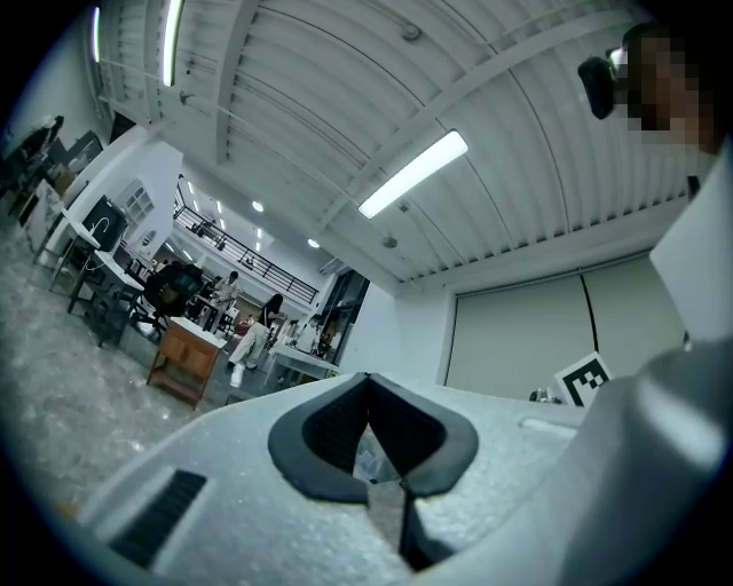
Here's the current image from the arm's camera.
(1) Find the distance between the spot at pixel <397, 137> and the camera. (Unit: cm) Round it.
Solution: Close to 113 cm.
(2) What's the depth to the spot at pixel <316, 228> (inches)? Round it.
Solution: It's 97 in away.
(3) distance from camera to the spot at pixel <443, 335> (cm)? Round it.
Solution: Depth: 215 cm.
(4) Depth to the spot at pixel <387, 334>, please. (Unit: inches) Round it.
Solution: 118 in from the camera.
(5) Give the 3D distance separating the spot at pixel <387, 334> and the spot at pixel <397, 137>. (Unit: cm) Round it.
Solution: It's about 280 cm.
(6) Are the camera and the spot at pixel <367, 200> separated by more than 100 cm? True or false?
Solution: true
